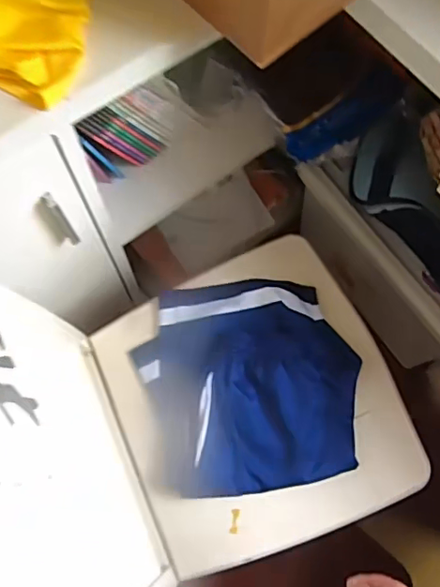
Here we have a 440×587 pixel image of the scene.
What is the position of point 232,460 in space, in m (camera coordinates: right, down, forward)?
(0.017, 0.231, 0.745)

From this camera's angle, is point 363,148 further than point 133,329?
Yes

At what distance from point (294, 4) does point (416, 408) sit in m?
0.992

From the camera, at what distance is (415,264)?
100.4 cm

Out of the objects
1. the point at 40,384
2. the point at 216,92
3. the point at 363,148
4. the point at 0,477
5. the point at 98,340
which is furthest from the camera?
the point at 363,148

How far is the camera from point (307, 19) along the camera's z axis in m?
0.570

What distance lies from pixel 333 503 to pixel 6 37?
0.704 metres

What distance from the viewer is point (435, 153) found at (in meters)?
0.945

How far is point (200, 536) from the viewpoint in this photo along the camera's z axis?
29.81 inches

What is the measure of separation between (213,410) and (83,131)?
0.428 metres

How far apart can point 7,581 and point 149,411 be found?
429 mm

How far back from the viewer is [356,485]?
2.479 feet

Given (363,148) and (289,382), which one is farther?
(363,148)

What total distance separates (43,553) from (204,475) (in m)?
0.316

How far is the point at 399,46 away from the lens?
628 mm

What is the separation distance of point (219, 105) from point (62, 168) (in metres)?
0.402

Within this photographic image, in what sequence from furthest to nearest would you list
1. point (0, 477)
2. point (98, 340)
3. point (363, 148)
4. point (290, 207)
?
point (290, 207), point (363, 148), point (98, 340), point (0, 477)

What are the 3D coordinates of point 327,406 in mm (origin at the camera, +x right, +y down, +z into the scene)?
(155, 163, 774)

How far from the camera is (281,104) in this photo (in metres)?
0.926

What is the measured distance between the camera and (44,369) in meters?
0.600

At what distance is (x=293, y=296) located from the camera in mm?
827

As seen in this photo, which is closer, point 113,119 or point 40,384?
point 40,384

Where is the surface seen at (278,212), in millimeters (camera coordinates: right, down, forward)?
(128, -179, 1183)
